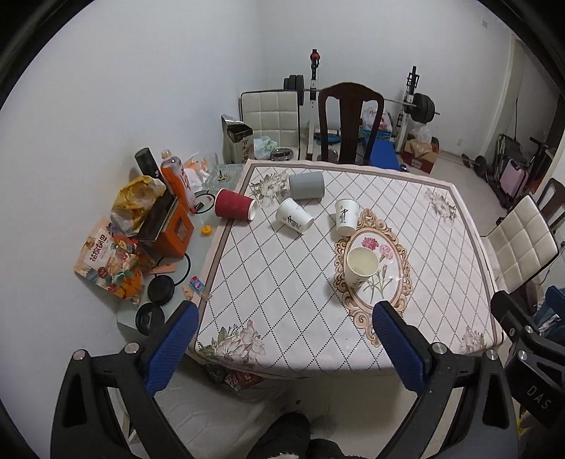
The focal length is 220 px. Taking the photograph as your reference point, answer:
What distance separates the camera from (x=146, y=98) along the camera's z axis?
19.17 inches

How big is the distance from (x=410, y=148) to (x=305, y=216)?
2030 millimetres

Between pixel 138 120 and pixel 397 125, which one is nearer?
pixel 138 120

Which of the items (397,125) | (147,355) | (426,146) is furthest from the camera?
(397,125)

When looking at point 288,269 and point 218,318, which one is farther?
point 288,269

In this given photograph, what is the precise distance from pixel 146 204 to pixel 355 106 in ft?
4.03

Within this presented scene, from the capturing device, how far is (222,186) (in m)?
0.72

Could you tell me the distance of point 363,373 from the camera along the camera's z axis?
389 mm

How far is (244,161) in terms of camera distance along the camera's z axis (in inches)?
48.27

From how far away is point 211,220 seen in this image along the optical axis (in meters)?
0.66

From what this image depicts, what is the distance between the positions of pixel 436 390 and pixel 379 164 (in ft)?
6.05

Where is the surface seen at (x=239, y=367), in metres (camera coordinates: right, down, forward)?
(-0.103, 0.296, 0.432)

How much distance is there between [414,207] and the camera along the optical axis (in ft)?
2.12

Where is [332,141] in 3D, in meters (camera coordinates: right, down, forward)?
(0.545, -1.110, 2.254)

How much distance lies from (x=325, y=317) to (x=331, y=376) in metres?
0.14

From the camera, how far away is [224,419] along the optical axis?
440mm

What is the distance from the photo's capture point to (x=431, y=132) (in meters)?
1.99

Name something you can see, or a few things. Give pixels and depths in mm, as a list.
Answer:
- red ribbed cup (234,203): 595 mm
- grey cup (306,185): 629 mm
- orange box (173,230): 519 mm
- patterned tablecloth (283,282): 518 mm
- dark wooden chair (350,120): 1160 mm
- bottle (177,176): 573 mm
